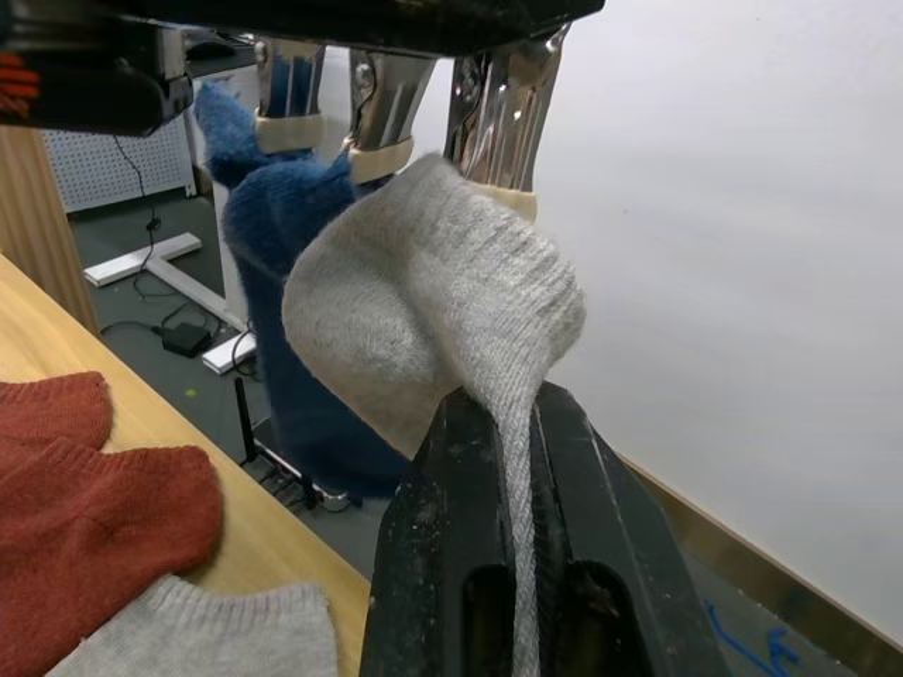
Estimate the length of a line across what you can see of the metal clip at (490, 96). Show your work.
Real size: about 1.7 cm
Endpoints: (452, 88), (547, 109)
Size in pixels = sqrt((547 - 452)^2 + (109 - 88)^2) = 97 px
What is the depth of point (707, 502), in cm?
92.6
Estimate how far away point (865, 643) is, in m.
0.832
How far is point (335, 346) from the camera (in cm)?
10.2
